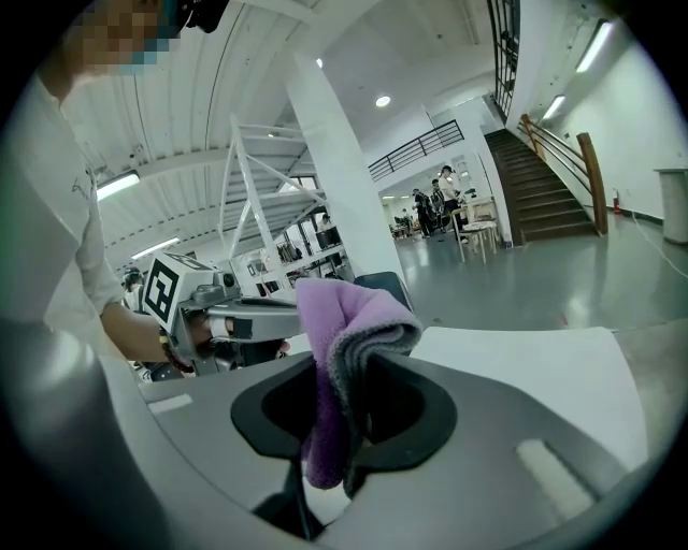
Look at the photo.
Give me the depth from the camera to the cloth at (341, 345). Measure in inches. I'd say 3.5 in.
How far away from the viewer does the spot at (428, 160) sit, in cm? Around 428.7 cm.
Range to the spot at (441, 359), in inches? Somewhere near 15.3 in.
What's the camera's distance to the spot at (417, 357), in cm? Estimated at 43.5 cm.
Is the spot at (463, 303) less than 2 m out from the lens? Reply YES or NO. YES.
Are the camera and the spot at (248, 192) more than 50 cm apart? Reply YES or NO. YES.
